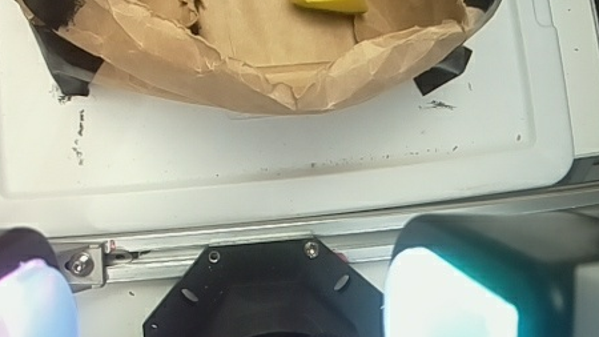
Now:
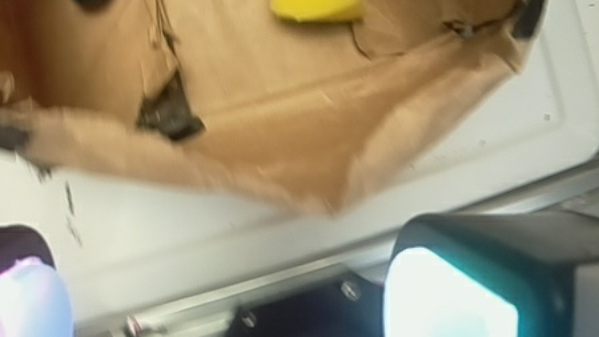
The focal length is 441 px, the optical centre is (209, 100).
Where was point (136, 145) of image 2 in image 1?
[155, 25]
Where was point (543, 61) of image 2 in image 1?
[521, 88]
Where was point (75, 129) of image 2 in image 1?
[112, 5]
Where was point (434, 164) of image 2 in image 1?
[407, 157]
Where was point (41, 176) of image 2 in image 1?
[62, 99]
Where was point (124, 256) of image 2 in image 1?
[117, 183]
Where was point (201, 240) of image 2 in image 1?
[188, 182]
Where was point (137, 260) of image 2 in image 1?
[128, 189]
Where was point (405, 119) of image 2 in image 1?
[366, 49]
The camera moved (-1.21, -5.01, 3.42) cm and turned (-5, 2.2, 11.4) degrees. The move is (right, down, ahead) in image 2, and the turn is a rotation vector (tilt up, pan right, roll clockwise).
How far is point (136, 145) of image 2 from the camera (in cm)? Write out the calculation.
In image 1: (155, 25)
Lens distortion: small
Without the rotation = (155, 25) rotated by (5, -2.2, -11.4) degrees = (119, -1)
Disparity in y = -1 − 145 = -146 px
Pixels from centre = -1 − 100 = -101 px
Depth = (focal length × move down − pixels from centre × move ahead) / disparity = (441 × (-5.01) − (-101) × 3.42) / (-146) = (-2209.41 − (-345.42)) / (-146) = -1863.99 / (-146) = 12.8 cm
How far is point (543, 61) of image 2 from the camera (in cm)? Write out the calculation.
In image 1: (521, 88)
Lens distortion: too large to triangulate
Depth by eye ≈ 25.2 cm
